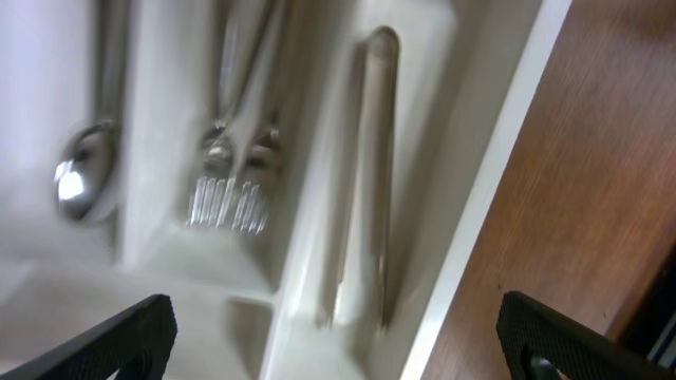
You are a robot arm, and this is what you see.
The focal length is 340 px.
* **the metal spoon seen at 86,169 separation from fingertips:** 23.3 cm
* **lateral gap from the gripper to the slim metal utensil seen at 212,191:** left: 9.1 cm
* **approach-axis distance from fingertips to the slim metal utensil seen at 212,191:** 15.1 cm
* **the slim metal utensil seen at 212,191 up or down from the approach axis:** down
